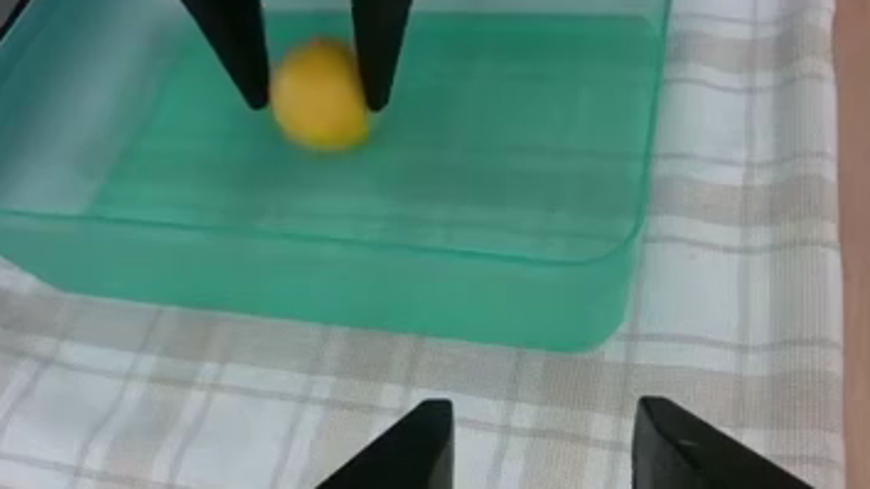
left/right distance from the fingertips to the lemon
left 69 mm
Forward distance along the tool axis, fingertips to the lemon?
209 mm
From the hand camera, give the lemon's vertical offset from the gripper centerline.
up 26 mm
